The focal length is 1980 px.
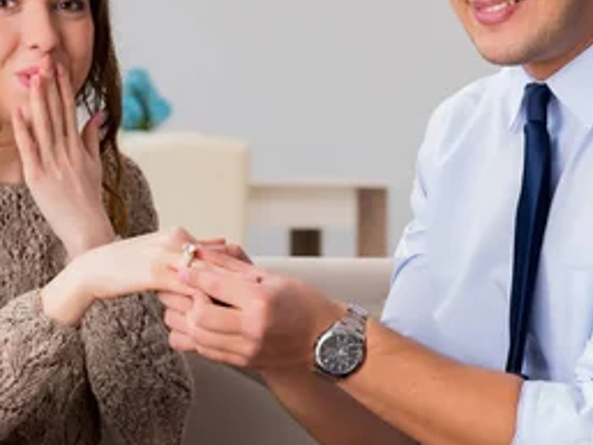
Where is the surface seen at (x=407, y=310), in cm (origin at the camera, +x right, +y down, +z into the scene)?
(11, 9, 195)

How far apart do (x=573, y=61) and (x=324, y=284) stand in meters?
0.53

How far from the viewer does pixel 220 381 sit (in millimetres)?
2209

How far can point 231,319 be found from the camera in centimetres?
169

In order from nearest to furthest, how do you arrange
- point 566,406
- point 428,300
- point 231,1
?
point 566,406, point 428,300, point 231,1

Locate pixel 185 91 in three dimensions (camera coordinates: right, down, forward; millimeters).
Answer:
(-421, -500, 7527)

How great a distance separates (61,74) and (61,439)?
37 centimetres

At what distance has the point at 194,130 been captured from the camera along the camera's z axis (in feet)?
24.8

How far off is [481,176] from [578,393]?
0.36 meters

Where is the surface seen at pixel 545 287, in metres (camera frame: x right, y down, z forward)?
(0.22, 0.06, 1.79)

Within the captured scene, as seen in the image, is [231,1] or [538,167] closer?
[538,167]

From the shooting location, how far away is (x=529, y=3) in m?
1.78

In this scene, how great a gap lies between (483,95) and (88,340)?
1.52ft

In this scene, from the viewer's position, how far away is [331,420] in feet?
6.13

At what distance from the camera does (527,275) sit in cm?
177

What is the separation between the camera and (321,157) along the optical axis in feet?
25.3

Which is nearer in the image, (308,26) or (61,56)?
(61,56)

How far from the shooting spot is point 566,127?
1826 mm

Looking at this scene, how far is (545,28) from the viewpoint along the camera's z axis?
1783 millimetres

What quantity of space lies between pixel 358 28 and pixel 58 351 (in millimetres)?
5906

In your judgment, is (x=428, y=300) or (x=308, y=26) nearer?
(x=428, y=300)

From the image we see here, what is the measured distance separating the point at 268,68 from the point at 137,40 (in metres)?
0.52

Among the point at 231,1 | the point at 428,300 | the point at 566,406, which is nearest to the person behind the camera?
the point at 566,406
